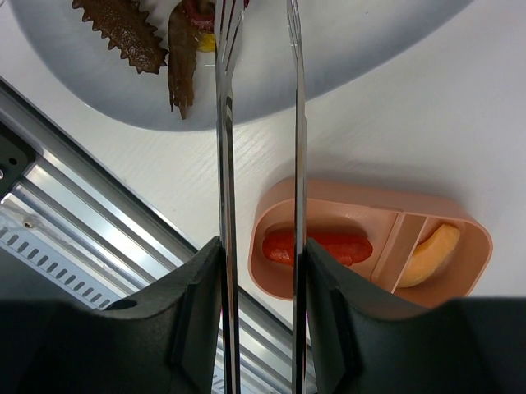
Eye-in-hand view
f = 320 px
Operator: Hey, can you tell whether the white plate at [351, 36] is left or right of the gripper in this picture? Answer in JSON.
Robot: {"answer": "right"}
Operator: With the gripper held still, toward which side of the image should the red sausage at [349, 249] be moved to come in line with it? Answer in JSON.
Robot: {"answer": "left"}
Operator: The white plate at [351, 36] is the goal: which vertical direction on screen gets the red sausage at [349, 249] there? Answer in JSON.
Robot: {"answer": "up"}
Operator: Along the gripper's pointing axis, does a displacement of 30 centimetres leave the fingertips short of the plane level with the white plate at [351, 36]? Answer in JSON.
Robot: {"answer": false}
